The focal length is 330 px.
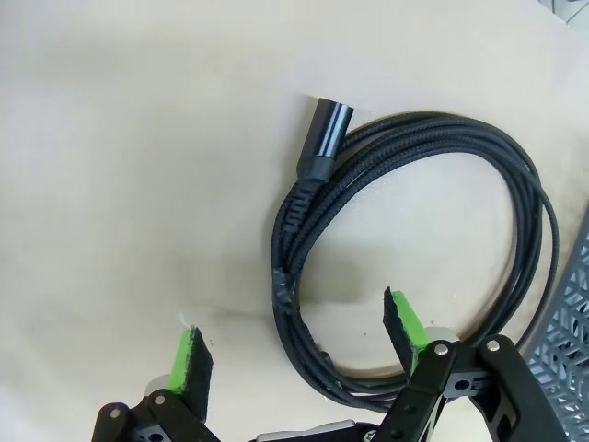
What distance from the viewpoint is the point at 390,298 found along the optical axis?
0.463ft

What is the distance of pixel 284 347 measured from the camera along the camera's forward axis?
156 millimetres

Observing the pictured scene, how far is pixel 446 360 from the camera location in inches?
3.59

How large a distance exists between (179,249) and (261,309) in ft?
0.164

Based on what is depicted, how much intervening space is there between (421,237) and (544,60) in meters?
0.128

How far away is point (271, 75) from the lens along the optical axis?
0.122 m

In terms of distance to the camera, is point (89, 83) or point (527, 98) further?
point (527, 98)

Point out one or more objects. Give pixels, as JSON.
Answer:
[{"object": "coiled black cable", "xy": [405, 239]}]

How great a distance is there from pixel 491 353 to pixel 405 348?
0.115 ft

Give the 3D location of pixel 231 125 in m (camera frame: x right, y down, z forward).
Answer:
(-0.025, -0.040, 0.127)

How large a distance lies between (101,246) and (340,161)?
0.372 ft

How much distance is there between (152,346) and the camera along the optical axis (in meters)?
0.159

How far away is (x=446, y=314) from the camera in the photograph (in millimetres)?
183

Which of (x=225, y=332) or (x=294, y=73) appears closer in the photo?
(x=294, y=73)

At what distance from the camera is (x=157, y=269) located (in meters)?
0.144

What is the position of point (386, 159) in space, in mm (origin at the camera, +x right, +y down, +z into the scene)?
(39, -28, 136)

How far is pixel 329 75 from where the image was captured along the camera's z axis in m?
0.125
